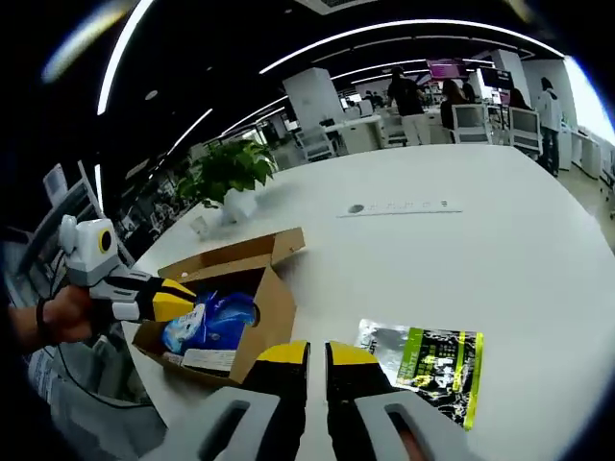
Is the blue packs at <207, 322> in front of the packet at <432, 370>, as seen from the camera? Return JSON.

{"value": false}

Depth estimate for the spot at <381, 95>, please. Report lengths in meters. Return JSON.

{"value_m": 4.460}

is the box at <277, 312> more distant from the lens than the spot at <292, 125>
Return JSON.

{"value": false}

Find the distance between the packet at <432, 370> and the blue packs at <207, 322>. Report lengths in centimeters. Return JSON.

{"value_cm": 30.2}

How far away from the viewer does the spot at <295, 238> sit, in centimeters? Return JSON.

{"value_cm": 35.3}

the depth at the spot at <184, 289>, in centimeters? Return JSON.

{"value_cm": 20.9}

